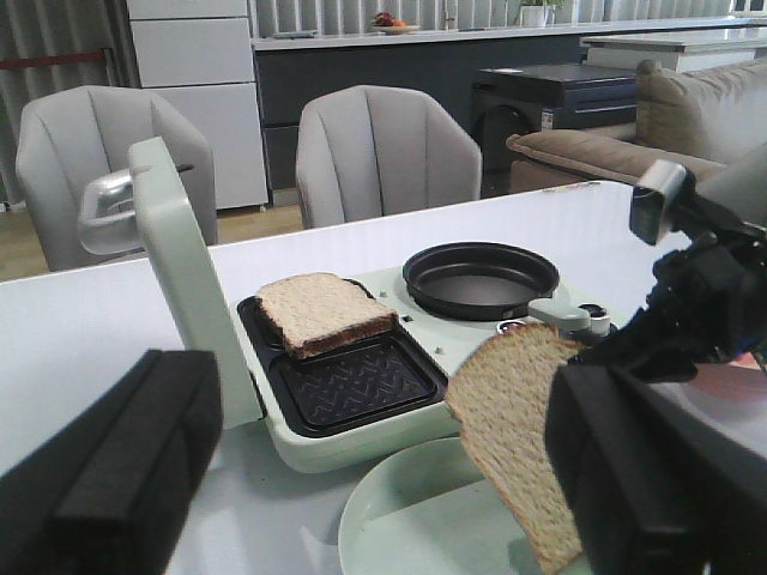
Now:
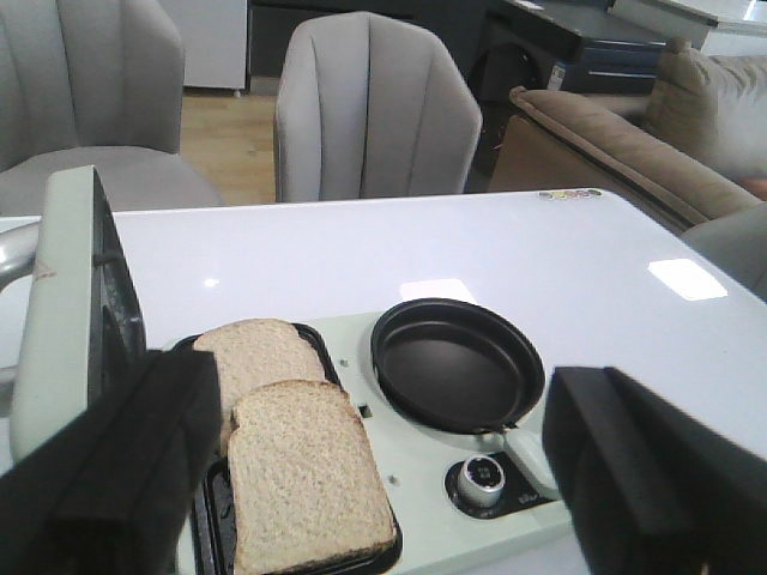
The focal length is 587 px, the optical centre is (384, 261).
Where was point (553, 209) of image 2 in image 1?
[558, 200]
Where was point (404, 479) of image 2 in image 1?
[447, 350]
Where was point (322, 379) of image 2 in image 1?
[366, 298]
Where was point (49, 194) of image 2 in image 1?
[135, 149]
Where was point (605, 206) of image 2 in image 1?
[605, 190]
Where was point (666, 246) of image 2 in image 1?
hidden
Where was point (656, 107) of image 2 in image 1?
[643, 125]
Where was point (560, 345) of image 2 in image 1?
[580, 281]
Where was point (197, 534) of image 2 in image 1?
[280, 401]
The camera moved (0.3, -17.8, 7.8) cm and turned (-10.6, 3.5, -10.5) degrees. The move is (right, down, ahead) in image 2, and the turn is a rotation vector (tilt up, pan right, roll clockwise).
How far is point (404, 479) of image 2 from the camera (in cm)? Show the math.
Match in image 1: (447, 350)
Lens distortion: small
Without the rotation = (447, 350) rotated by (10.6, -3.5, 10.5) degrees = (403, 248)
Parallax in y = 248 - 479 = -231 px
Pixels from centre = 248 - 261 = -13 px
Depth = (focal length × move down - pixels from centre × move ahead) / parallax = (587 × (-17.8) - (-13) × 7.8) / (-231) = (-10448.6 - (-101.4)) / (-231) = -10347.2 / (-231) = 44.8 cm
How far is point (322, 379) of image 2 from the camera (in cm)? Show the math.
Match in image 1: (366, 298)
Lens distortion: small
Without the rotation = (366, 298) rotated by (10.6, -3.5, 10.5) degrees = (333, 182)
Parallax in y = 182 - 379 = -197 px
Pixels from centre = 182 - 261 = -79 px
Depth = (focal length × move down - pixels from centre × move ahead) / parallax = (587 × (-17.8) - (-79) × 7.8) / (-197) = (-10448.6 - (-616.2)) / (-197) = -9832.4 / (-197) = 49.9 cm
